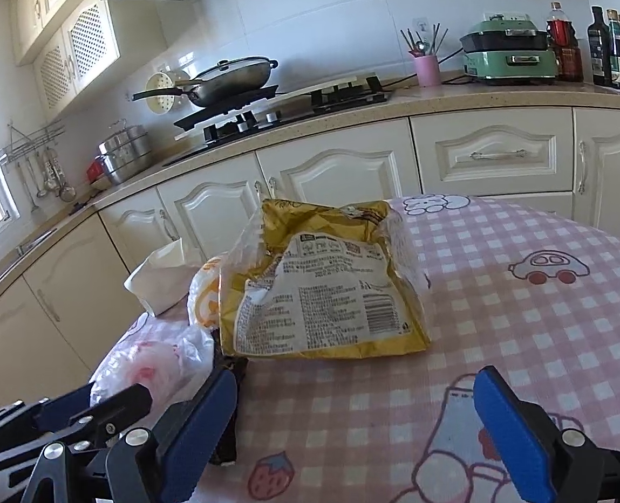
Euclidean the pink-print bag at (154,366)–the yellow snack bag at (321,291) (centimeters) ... 11.6
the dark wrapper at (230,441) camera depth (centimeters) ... 17.7
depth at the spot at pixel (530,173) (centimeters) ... 67.4
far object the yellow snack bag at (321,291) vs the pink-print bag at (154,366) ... yellow snack bag
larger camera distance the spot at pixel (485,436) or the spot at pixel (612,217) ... spot at pixel (612,217)
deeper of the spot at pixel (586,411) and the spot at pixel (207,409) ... spot at pixel (586,411)
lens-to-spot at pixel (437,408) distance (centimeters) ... 16.2
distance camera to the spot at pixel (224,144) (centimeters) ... 92.7
